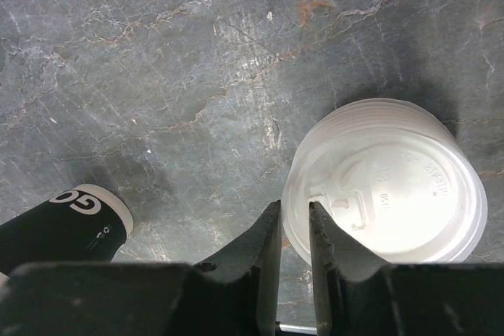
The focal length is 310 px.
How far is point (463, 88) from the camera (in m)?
0.159
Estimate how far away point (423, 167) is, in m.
0.138
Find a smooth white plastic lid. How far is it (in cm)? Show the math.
Location: (390, 177)
Edge pixels: (287, 182), (479, 180)
Apparent size = sqrt((479 - 287)^2 + (182 - 180)^2) = 192 px
Real size ≈ 8.5 cm
Distance from the camera = focal length * real size / apparent size = 310 * 8.5 / 192 = 13.7 cm
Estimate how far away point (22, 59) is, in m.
0.212
